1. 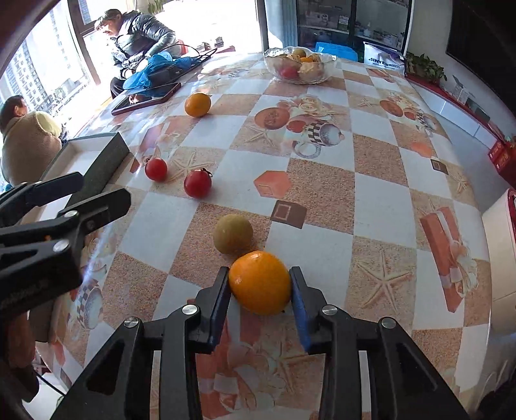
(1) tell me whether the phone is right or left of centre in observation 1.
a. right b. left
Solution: b.
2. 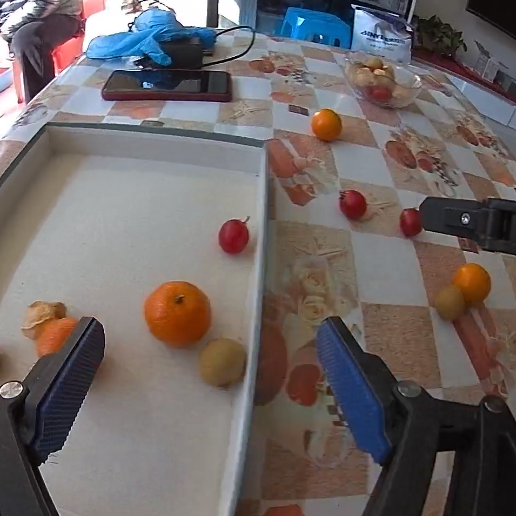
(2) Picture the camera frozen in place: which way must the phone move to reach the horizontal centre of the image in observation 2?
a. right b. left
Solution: a.
